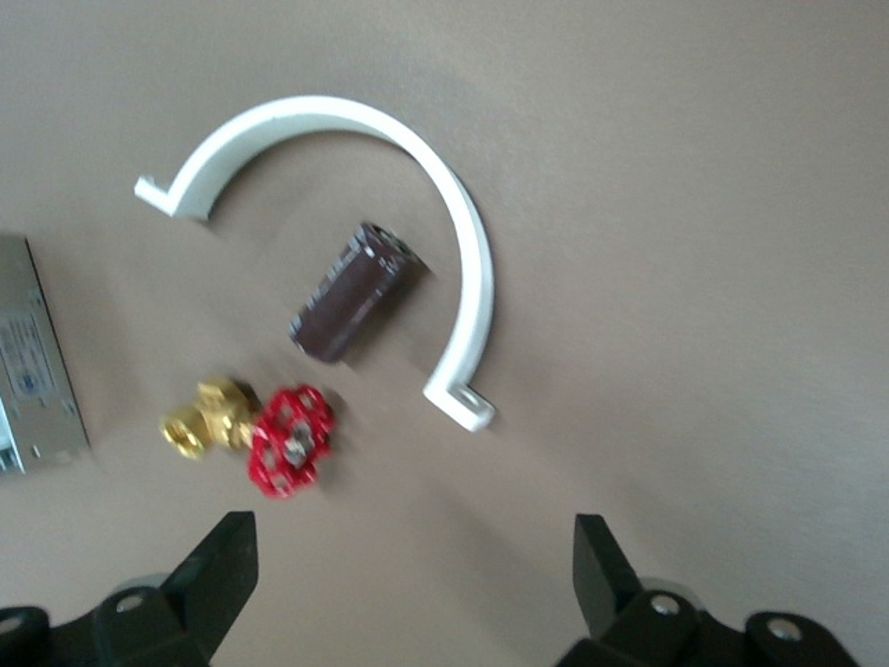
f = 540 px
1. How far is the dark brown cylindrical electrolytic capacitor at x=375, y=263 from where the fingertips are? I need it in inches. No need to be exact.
5 in.
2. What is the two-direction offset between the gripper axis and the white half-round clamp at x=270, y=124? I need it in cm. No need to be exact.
Left: 7 cm, up: 15 cm.
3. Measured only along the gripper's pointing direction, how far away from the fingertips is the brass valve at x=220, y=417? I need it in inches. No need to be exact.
3 in.
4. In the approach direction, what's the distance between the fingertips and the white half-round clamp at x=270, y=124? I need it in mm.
93 mm.
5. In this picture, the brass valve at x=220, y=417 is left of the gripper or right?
Left.
